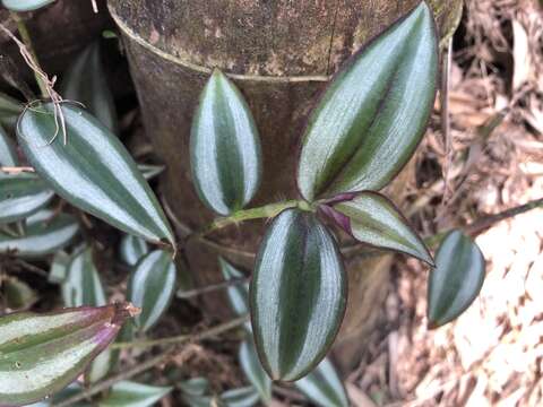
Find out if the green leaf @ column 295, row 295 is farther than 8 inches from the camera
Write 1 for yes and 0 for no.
1
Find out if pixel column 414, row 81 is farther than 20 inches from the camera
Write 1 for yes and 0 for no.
0
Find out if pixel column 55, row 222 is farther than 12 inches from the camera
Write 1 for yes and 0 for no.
1
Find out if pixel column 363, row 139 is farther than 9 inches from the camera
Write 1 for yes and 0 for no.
1
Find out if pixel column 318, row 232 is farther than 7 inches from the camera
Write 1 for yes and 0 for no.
1
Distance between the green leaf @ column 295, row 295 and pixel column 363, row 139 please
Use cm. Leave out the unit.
5.1
